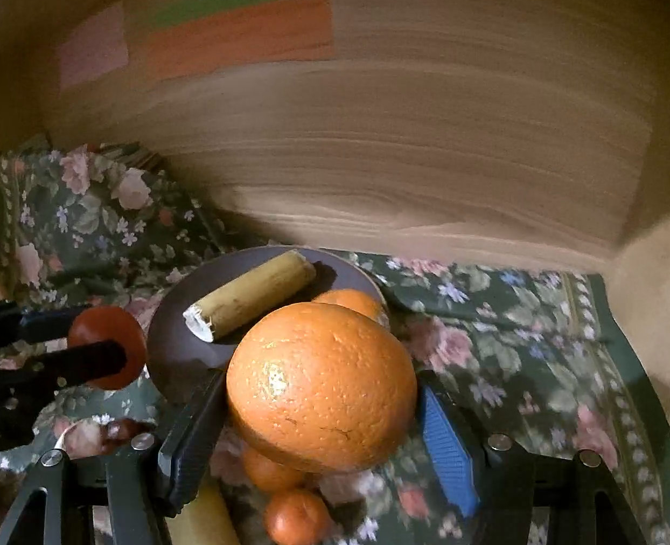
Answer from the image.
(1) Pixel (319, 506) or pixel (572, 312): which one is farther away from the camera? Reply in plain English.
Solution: It would be pixel (572, 312).
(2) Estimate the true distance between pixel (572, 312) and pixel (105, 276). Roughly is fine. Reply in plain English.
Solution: Estimated: 47 centimeters.
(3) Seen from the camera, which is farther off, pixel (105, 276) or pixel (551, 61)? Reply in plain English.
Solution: Pixel (105, 276) is more distant.
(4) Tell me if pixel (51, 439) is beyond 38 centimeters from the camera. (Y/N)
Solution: N
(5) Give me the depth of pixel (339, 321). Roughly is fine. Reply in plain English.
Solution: Its depth is about 10 centimeters.
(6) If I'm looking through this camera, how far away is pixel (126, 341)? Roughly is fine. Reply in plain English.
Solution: Roughly 15 centimeters.
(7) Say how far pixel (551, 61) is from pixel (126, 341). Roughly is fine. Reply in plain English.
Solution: The distance is about 37 centimeters.
